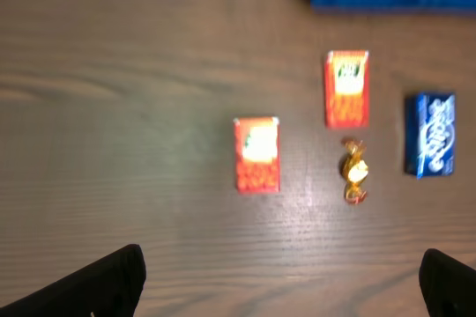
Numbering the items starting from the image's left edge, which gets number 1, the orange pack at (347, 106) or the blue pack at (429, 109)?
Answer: the orange pack
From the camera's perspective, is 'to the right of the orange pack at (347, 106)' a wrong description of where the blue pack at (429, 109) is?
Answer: no
